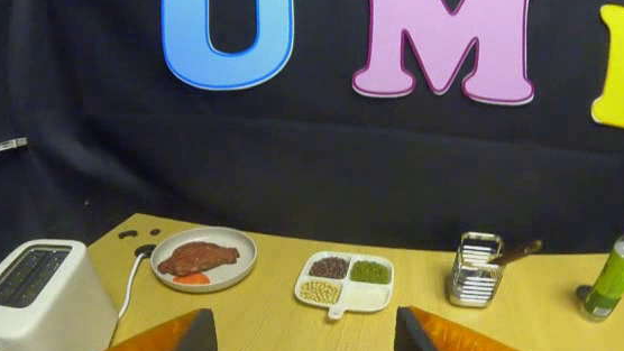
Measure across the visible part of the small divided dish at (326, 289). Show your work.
Actual size ≈ 15.7 cm
Opposite edges: (297, 280), (392, 292)
Apparent size = √((392 − 297)² + (292 − 280)²) = 96 px
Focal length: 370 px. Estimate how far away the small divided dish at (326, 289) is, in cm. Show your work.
Distance = focal length × actual size / apparent size = 370 × 15.7 / 96 = 60.5 cm
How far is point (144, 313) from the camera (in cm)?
50.7
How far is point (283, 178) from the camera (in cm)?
76.3
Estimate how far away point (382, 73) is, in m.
0.638
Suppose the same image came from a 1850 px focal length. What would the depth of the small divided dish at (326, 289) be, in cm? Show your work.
Distance = focal length × actual size / apparent size = 1850 × 15.7 / 96 = 302.6 cm
